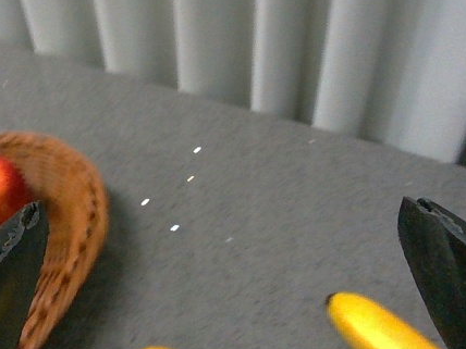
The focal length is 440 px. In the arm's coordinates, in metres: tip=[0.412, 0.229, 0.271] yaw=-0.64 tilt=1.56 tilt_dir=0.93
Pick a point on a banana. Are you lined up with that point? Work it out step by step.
Banana: pixel (387, 343)
Spot straight below the gripper: below the picture
Error right in the picture ≈ 0.107 m
Error up in the picture ≈ 0.086 m
Picture right, in the arm's axes = (cos(yaw), sin(yaw)) = (cos(-0.64), sin(-0.64)) = (0.802, -0.597)
Picture up, in the arm's axes = (-sin(yaw), cos(yaw)) = (0.597, 0.802)
Move = error right × picture right + error up × picture up = 0.107 × (0.802, -0.597) + 0.086 × (0.597, 0.802) = (0.137, 0.005) m
New position = tip + move = (0.412, 0.229) + (0.137, 0.005) = (0.549, 0.234) m
Distance to move = √(0.137² + 0.005²) = 0.137 m
Lined up (within 0.02 m)? 0.137 ≥ 0.02, so no
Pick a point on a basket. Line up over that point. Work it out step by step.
Basket: pixel (60, 176)
Spot straight below the gripper: below the picture
Error right in the picture ≈ -0.130 m
Error up in the picture ≈ 0.238 m
Picture right, in the arm's axes = (cos(yaw), sin(yaw)) = (cos(-0.64), sin(-0.64)) = (0.802, -0.597)
Picture up, in the arm's axes = (-sin(yaw), cos(yaw)) = (0.597, 0.802)
Move = error right × picture right + error up × picture up = -0.130 × (0.802, -0.597) + 0.238 × (0.597, 0.802) = (0.038, 0.268) m
New position = tip + move = (0.412, 0.229) + (0.038, 0.268) = (0.450, 0.497) m
Distance to move = √(0.038² + 0.268²) = 0.271 m
Lined up before moving (within 0.02 m)? 0.271 ≥ 0.02, so no
